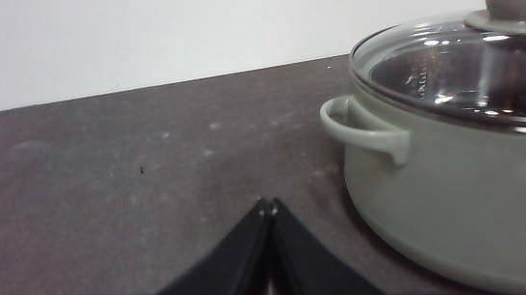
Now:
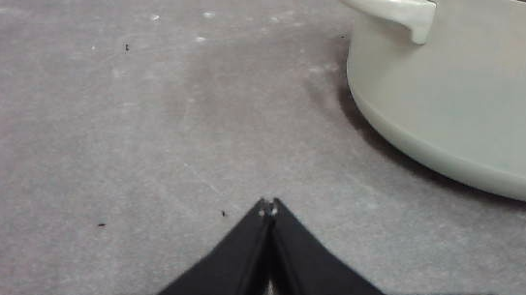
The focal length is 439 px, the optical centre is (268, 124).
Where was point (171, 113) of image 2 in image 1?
[187, 236]
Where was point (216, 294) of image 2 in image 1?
on the gripper
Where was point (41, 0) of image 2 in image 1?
[60, 130]
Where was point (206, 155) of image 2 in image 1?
hidden
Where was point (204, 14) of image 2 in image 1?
[210, 126]
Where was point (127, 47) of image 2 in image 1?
[142, 170]
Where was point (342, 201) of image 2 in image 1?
out of view
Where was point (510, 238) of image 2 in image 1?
out of view
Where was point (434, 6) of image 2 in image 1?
[409, 133]
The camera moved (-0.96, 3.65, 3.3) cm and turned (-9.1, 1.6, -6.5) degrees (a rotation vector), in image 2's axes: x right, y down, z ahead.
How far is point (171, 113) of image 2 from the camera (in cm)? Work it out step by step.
Match in image 1: (187, 236)
Lens distortion: small
Without the rotation = (187, 236) rotated by (9.1, -1.6, 6.5) degrees = (168, 154)
Disparity in y = 154 - 113 = 41 px
Pixels from centre = 154 - 124 = 30 px
Depth = (focal length * move down - pixels from centre * move ahead) / disparity = (439 * 3.65 - 30 * 3.3) / 41 = (1602.35 - 99) / 41 = 1503.35 / 41 = 36.7 cm
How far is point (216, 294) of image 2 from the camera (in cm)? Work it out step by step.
Match in image 1: it moves with the camera, so can't triangulate
Depth ~ 7.9 cm
